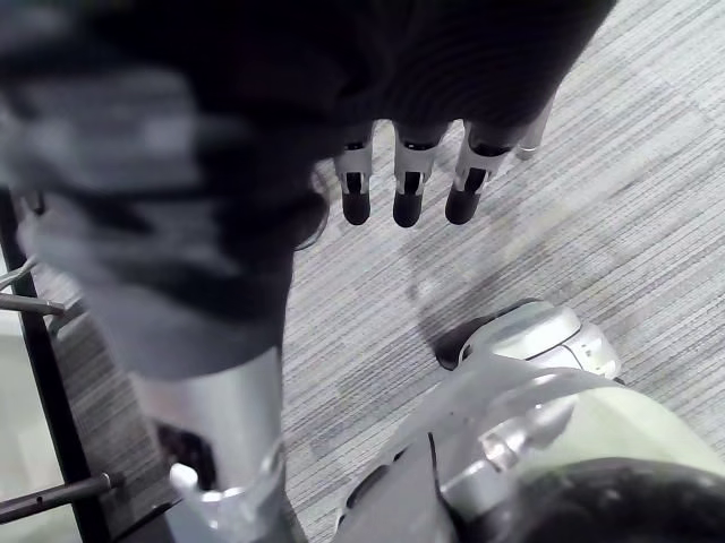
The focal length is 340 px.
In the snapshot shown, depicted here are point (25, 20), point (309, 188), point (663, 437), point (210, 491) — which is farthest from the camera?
point (663, 437)

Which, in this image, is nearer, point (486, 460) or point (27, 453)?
point (486, 460)

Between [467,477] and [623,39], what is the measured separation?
0.798 metres

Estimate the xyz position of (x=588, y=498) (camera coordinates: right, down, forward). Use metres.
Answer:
(0.069, 0.063, 0.100)

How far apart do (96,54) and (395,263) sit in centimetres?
60.4

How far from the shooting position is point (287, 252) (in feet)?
0.214

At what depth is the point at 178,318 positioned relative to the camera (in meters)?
0.065

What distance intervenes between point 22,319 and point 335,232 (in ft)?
2.624

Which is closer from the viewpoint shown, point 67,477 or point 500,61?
point 500,61

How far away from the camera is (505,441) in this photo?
13.2cm

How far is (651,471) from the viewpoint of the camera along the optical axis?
0.100 metres

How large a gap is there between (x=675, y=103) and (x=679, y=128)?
0.149ft

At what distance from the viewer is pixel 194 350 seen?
0.069 m

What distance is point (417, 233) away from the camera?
2.084 ft

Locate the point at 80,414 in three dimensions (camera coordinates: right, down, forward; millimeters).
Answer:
(-599, 288, 755)

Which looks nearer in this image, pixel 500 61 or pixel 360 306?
pixel 500 61

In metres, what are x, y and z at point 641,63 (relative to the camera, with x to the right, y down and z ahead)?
(0.485, -0.371, 0.570)

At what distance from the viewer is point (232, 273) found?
61mm

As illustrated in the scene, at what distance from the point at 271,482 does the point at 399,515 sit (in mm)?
64

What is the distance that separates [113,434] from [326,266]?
57.1 centimetres

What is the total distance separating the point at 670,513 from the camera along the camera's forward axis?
0.091 meters

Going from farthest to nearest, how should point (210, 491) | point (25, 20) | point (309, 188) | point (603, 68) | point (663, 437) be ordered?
1. point (603, 68)
2. point (663, 437)
3. point (210, 491)
4. point (309, 188)
5. point (25, 20)

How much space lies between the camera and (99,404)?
74.5cm
